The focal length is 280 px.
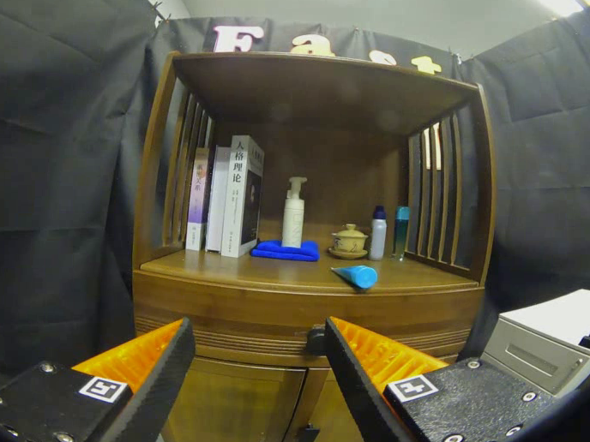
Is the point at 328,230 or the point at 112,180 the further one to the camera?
the point at 112,180

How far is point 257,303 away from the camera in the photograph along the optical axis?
1.149ft

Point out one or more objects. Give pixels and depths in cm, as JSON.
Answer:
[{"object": "folded blue cloth", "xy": [285, 251], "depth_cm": 55.7}, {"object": "blue tube", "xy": [358, 275], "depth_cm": 36.5}, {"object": "countertop", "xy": [260, 271], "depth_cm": 42.7}, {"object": "drawer", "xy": [294, 313], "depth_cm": 35.2}, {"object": "cabinet", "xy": [234, 407], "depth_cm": 35.6}]

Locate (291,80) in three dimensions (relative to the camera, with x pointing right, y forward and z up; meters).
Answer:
(0.002, 0.432, 0.279)

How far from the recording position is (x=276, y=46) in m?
1.330

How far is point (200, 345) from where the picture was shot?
1.149 ft

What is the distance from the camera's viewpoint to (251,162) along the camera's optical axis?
21.92 inches

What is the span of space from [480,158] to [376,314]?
0.335 m

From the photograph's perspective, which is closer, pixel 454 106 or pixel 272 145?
pixel 454 106

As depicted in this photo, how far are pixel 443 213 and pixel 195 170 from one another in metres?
0.522

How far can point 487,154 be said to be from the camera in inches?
14.61

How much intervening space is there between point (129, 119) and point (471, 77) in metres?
1.916

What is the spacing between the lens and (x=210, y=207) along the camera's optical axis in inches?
21.28

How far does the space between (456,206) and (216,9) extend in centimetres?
261.0

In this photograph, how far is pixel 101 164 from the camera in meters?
0.837

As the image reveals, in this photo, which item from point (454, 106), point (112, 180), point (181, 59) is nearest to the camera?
point (181, 59)

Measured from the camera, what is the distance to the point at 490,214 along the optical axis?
368 mm

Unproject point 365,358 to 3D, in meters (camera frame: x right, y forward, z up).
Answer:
(0.033, 0.106, -0.068)
